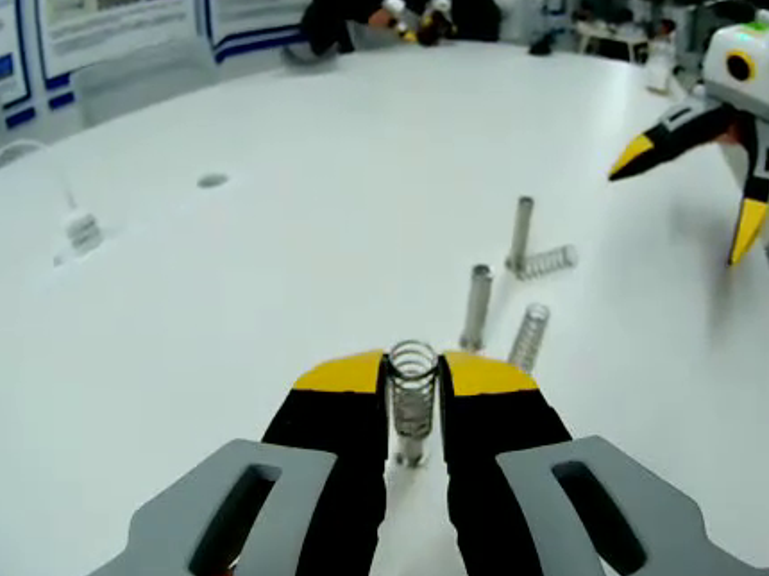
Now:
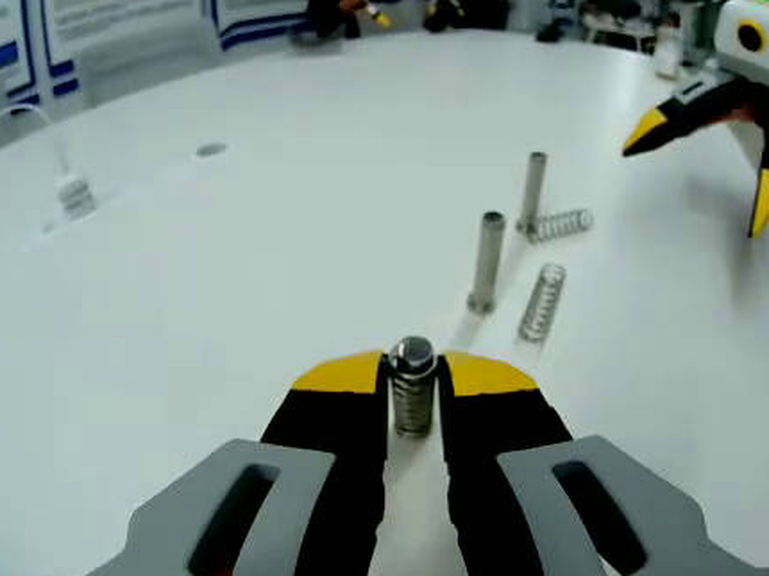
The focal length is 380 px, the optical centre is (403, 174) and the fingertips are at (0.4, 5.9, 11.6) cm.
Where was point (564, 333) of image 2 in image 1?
[549, 368]
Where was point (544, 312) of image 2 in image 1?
[529, 348]
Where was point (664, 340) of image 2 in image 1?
[641, 371]
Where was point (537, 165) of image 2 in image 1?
[525, 210]
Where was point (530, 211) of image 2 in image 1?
[518, 251]
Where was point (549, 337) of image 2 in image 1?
[534, 371]
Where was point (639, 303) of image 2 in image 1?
[619, 335]
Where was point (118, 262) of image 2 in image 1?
[131, 300]
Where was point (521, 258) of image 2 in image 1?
[509, 295]
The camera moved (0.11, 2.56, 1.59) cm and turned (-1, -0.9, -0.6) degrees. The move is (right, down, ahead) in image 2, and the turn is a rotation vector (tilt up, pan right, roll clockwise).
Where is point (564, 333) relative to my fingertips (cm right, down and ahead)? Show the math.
Same point in image 1: (549, 368)
Lens distortion: too large to triangulate
Estimated depth ≈ 17.4 cm
Right of the camera ≈ 8.5 cm
Down from the camera ≈ 8.3 cm
From the fingertips = (right, down, depth) - fingertips = (8.5, 8.3, 17.4) - (0.4, 5.9, 11.6) = (8.1, 2.4, 5.8) cm
If I closed now, would that point be between the fingertips? no
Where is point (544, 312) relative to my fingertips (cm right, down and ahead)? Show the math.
Same point in image 1: (529, 348)
Lens distortion: too large to triangulate
Estimated depth ≈ 18.8 cm
Right of the camera ≈ 7.7 cm
Down from the camera ≈ 7.5 cm
From the fingertips = (right, down, depth) - fingertips = (7.7, 7.5, 18.8) - (0.4, 5.9, 11.6) = (7.3, 1.6, 7.2) cm
If I closed now, would that point be between the fingertips? no
